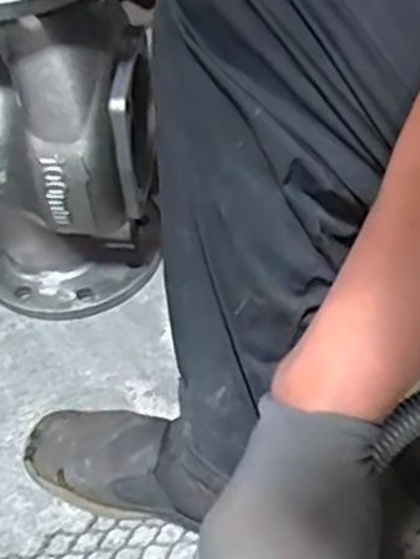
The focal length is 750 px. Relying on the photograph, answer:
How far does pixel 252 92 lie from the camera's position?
42.2cm

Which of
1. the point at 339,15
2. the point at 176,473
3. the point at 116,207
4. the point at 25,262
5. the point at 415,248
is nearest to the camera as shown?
the point at 415,248

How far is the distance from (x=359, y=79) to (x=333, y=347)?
0.510 feet

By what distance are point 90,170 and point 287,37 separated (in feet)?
0.94

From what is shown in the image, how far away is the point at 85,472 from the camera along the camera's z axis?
613mm

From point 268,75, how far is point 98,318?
44.9 cm

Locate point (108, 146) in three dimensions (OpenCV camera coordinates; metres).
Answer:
(-0.091, -0.118, 0.665)

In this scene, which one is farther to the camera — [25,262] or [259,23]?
[25,262]

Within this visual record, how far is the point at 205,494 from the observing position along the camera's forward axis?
56.7 centimetres

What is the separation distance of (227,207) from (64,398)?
355mm

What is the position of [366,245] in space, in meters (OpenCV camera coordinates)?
(0.075, -0.016, 0.360)

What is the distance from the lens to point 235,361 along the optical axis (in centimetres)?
52.9

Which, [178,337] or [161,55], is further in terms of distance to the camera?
[178,337]

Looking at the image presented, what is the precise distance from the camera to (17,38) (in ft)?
1.94

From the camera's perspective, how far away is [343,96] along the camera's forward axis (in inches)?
16.30

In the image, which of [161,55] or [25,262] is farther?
[25,262]

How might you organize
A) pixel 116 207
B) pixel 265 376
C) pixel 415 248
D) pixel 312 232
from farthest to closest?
1. pixel 116 207
2. pixel 265 376
3. pixel 312 232
4. pixel 415 248

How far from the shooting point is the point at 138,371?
0.77 m

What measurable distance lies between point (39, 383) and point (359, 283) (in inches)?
19.17

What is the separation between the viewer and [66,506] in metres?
0.66

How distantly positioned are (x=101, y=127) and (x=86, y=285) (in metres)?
0.22

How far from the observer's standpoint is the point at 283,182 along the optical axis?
43.4 centimetres

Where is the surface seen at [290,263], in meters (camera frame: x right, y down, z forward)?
(0.051, -0.010, 0.479)
